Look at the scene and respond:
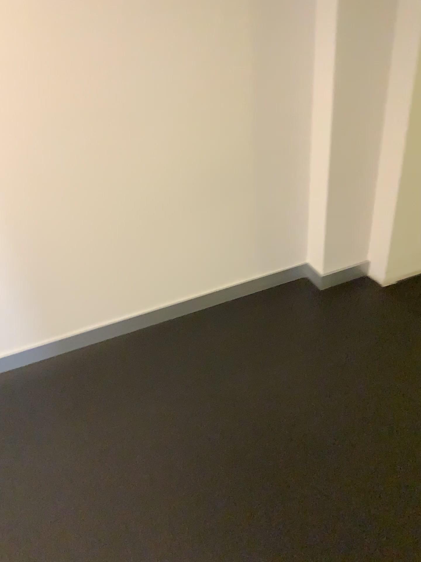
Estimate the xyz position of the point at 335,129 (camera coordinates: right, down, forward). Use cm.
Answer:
(48, -58, 180)

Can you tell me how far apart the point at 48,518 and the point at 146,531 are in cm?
32

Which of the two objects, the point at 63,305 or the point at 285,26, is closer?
the point at 285,26

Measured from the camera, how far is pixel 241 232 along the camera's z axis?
2045 mm

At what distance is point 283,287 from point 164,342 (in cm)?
64

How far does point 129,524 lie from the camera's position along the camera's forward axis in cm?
139

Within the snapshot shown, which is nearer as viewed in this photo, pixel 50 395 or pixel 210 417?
pixel 210 417

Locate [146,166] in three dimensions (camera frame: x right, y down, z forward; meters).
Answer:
(-0.24, -0.42, 1.73)

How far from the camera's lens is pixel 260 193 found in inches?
77.6

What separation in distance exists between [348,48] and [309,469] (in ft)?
4.72

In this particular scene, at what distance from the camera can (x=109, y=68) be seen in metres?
1.51

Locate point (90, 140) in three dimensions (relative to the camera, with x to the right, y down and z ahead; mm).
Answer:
(-419, -479, 1605)

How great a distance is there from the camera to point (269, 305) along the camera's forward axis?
7.09 feet

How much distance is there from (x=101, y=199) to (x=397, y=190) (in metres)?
1.21

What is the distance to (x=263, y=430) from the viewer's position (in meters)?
1.62

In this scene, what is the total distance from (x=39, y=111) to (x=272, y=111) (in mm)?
844

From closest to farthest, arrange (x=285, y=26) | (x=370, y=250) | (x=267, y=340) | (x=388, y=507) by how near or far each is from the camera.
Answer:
(x=388, y=507) → (x=285, y=26) → (x=267, y=340) → (x=370, y=250)

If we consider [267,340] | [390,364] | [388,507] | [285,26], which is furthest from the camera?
[267,340]

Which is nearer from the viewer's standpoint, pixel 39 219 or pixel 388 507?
pixel 388 507

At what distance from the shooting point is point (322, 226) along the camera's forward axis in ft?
6.76

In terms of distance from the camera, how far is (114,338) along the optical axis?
6.75ft

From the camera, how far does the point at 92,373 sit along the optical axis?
1.91m

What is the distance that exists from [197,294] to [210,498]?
3.04 feet
